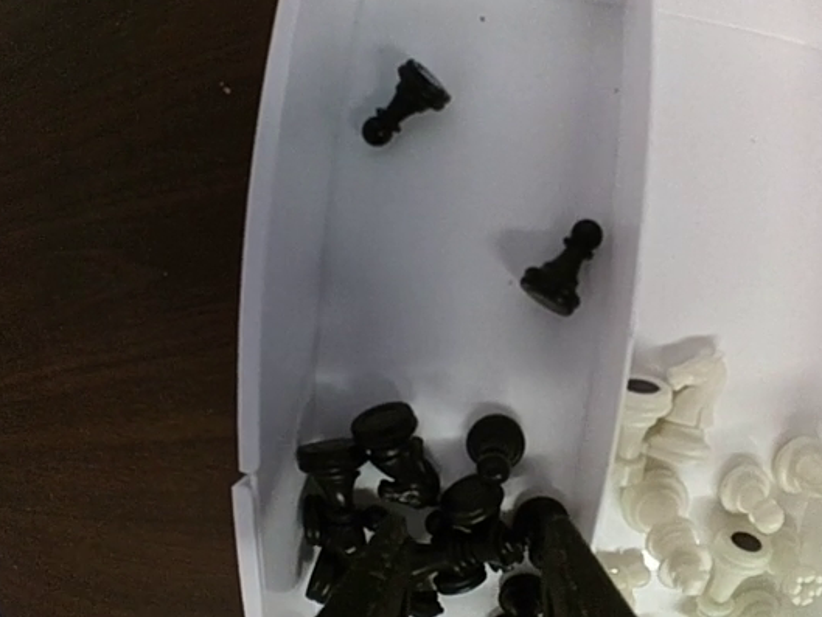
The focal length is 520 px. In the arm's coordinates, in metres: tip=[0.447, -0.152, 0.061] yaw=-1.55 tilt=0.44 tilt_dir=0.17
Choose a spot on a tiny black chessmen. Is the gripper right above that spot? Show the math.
Tiny black chessmen: at (421, 94)
Going straight down, the gripper lands at: (487, 471)
Error right in the image: about -0.017 m
Error up in the image: about 0.097 m
Image right, in the arm's axes = (cos(yaw), sin(yaw)) = (cos(-1.55), sin(-1.55)) = (0.021, -1.000)
Image up, in the arm's axes = (-sin(yaw), cos(yaw)) = (1.000, 0.021)
Move = error right * image right + error up * image up = -0.017 * (0.021, -1.000) + 0.097 * (1.000, 0.021) = (0.097, 0.019) m
New position = tip + move = (0.447, -0.152) + (0.097, 0.019) = (0.544, -0.133) m
Distance to move = sqrt(0.097^2 + 0.019^2) = 0.099 m
Lined up (within 0.02 m)? 0.099 >= 0.02, so no
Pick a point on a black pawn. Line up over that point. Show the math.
Black pawn: at (549, 283)
Going straight down, the gripper lands at: (487, 471)
Error right in the image: about 0.015 m
Error up in the image: about 0.050 m
Image right, in the arm's axes = (cos(yaw), sin(yaw)) = (cos(-1.55), sin(-1.55)) = (0.021, -1.000)
Image up, in the arm's axes = (-sin(yaw), cos(yaw)) = (1.000, 0.021)
Move = error right * image right + error up * image up = 0.015 * (0.021, -1.000) + 0.050 * (1.000, 0.021) = (0.050, -0.014) m
New position = tip + move = (0.447, -0.152) + (0.050, -0.014) = (0.497, -0.166) m
Distance to move = sqrt(0.050^2 + (-0.014)^2) = 0.052 m
Lined up to begin with (within 0.02 m)? 0.052 >= 0.02, so no
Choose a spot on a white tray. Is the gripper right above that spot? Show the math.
White tray: at (735, 101)
Going straight down, the gripper lands at: (487, 471)
Error right in the image: about 0.070 m
Error up in the image: about 0.101 m
Image right, in the arm's axes = (cos(yaw), sin(yaw)) = (cos(-1.55), sin(-1.55)) = (0.021, -1.000)
Image up, in the arm's axes = (-sin(yaw), cos(yaw)) = (1.000, 0.021)
Move = error right * image right + error up * image up = 0.070 * (0.021, -1.000) + 0.101 * (1.000, 0.021) = (0.102, -0.068) m
New position = tip + move = (0.447, -0.152) + (0.102, -0.068) = (0.549, -0.220) m
Distance to move = sqrt(0.102^2 + (-0.068)^2) = 0.123 m
Lined up (within 0.02 m)? 0.123 >= 0.02, so no
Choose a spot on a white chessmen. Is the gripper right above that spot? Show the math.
White chessmen: at (802, 471)
Going straight down, the gripper lands at: (487, 471)
Error right in the image: about 0.090 m
Error up in the image: about -0.004 m
Image right, in the arm's axes = (cos(yaw), sin(yaw)) = (cos(-1.55), sin(-1.55)) = (0.021, -1.000)
Image up, in the arm's axes = (-sin(yaw), cos(yaw)) = (1.000, 0.021)
Move = error right * image right + error up * image up = 0.090 * (0.021, -1.000) + (-0.004) * (1.000, 0.021) = (-0.002, -0.090) m
New position = tip + move = (0.447, -0.152) + (-0.002, -0.090) = (0.445, -0.242) m
Distance to move = sqrt((-0.002)^2 + (-0.090)^2) = 0.090 m
Lined up (within 0.02 m)? 0.090 >= 0.02, so no
